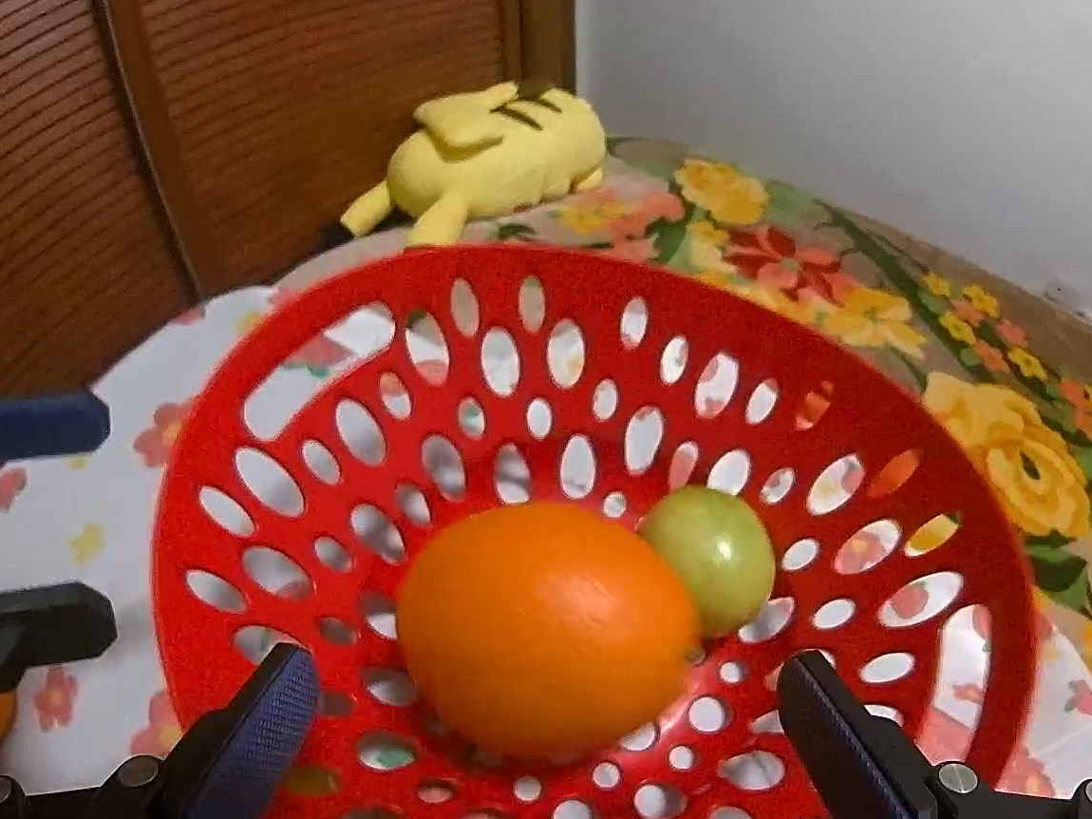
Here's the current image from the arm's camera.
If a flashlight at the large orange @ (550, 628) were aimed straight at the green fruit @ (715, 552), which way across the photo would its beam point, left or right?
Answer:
right
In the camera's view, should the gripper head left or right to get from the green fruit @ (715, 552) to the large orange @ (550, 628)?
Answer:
left
